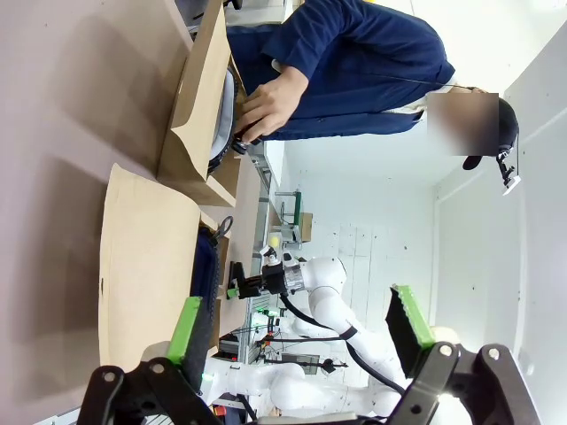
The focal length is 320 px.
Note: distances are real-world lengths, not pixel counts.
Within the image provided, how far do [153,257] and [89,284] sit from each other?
97 millimetres

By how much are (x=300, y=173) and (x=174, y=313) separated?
3766 mm

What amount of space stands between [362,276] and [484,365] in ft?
12.609

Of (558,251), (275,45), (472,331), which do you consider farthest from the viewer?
(472,331)

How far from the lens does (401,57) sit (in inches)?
26.42

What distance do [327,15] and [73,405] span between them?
0.784 metres

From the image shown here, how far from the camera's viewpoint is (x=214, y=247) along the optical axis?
551 mm

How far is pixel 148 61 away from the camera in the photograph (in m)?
0.407

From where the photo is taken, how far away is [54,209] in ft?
0.888

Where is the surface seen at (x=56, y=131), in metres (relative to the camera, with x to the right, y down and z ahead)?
(-0.229, -0.087, 0.259)

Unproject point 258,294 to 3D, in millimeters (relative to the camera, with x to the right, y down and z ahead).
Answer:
(-74, 229, 933)

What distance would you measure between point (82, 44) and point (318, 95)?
58.9 cm

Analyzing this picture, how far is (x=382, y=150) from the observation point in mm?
3460

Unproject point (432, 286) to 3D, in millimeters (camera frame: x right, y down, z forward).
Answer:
(1870, 867, 3667)

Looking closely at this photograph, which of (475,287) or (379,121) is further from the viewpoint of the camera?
(475,287)

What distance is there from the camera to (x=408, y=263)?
147.78 inches

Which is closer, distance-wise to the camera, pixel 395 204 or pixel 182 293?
pixel 182 293

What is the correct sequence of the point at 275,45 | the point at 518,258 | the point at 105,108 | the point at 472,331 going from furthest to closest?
the point at 472,331, the point at 518,258, the point at 275,45, the point at 105,108

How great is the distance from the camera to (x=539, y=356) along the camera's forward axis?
1.722 metres

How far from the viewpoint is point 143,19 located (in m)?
0.364

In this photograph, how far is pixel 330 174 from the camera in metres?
4.039

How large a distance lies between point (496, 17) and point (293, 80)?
2.207 meters

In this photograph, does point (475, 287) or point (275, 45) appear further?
point (475, 287)
